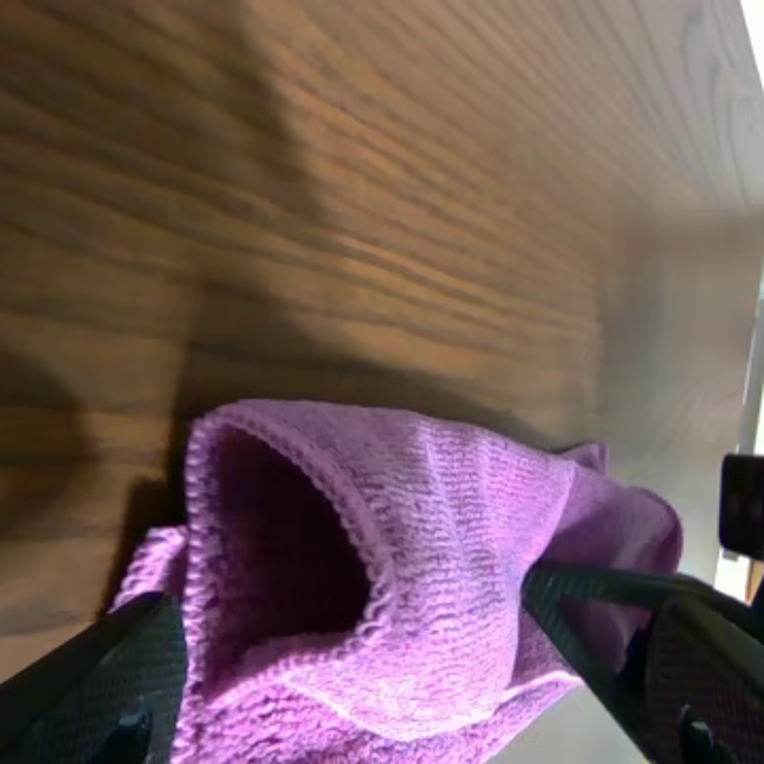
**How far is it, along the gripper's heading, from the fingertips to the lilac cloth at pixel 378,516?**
1.4 inches

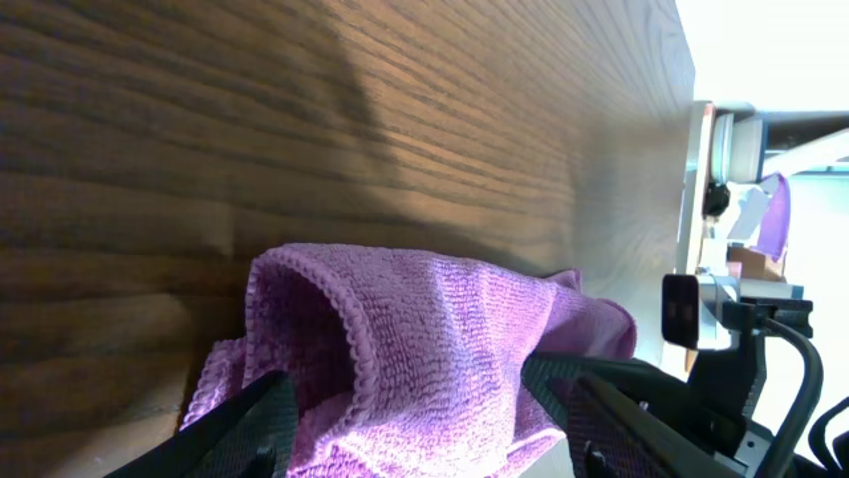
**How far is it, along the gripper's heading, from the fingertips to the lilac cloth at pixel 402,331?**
0.6 inches

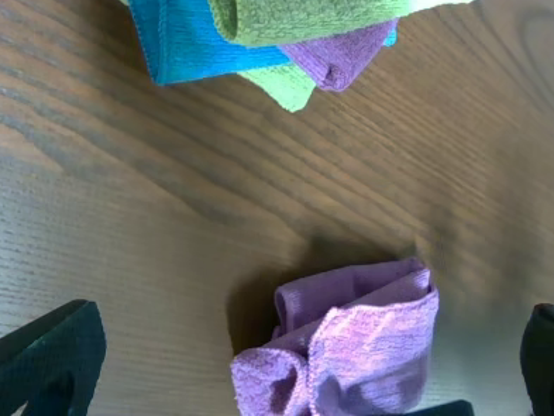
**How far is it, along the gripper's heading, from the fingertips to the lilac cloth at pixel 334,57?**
5.7 inches

